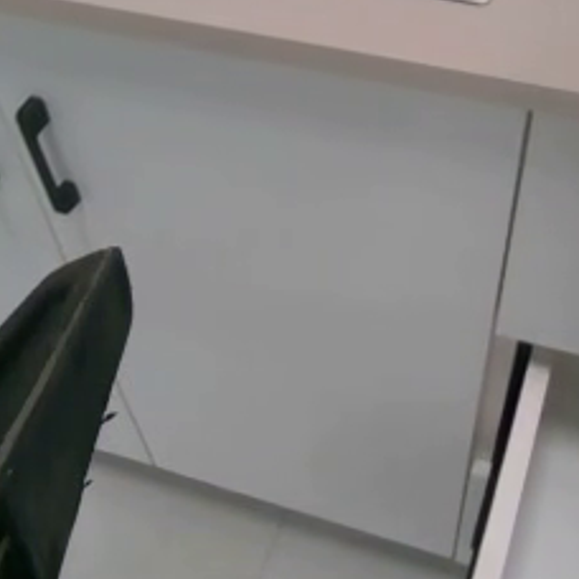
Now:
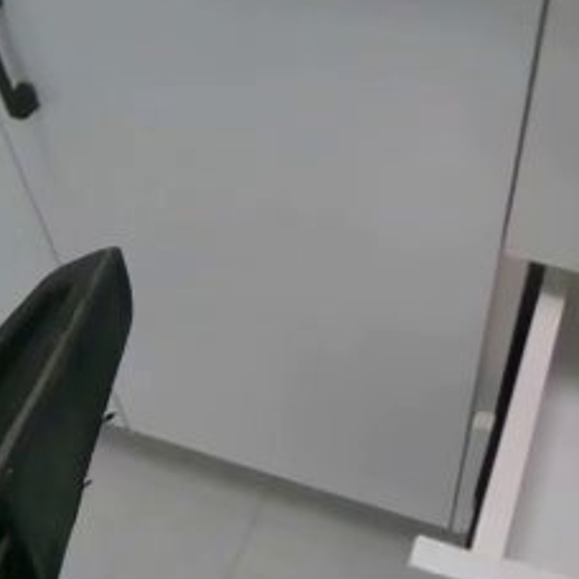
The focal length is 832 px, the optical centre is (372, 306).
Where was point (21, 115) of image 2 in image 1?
[64, 209]
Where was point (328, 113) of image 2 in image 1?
[338, 217]
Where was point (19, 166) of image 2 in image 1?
[60, 248]
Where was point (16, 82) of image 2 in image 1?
[60, 181]
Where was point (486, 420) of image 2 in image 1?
[483, 467]
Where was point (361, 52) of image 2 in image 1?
[367, 172]
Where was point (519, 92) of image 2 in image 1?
[504, 209]
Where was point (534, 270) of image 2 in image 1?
[522, 347]
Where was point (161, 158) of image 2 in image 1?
[188, 247]
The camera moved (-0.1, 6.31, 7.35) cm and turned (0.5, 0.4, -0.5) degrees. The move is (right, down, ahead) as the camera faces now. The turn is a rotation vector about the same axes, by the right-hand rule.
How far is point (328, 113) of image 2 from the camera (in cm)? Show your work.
Match in image 1: (338, 217)
Lens distortion: small
With the camera's turn undone = (338, 217) rotated by (-0.5, -0.4, 0.5) degrees = (333, 224)
Disparity in y = 224 − 113 = 111 px
Pixels from centre = 224 − 306 = -82 px
Depth = (focal length × move down − pixels from centre × move ahead) / disparity = (832 × 6.31 − (-82) × 7.35) / 111 = (5249.92 − (-602.7)) / 111 = 5852.62 / 111 = 52.7 cm
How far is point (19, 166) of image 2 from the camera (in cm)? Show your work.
Match in image 1: (60, 248)
Lens distortion: small
With the camera's turn undone = (60, 248) rotated by (-0.5, -0.4, 0.5) degrees = (54, 252)
Disparity in y = 252 − 166 = 86 px
Pixels from centre = 252 − 306 = -54 px
Depth = (focal length × move down − pixels from centre × move ahead) / disparity = (832 × 6.31 − (-54) × 7.35) / 86 = (5249.92 − (-396.9)) / 86 = 5646.82 / 86 = 65.7 cm
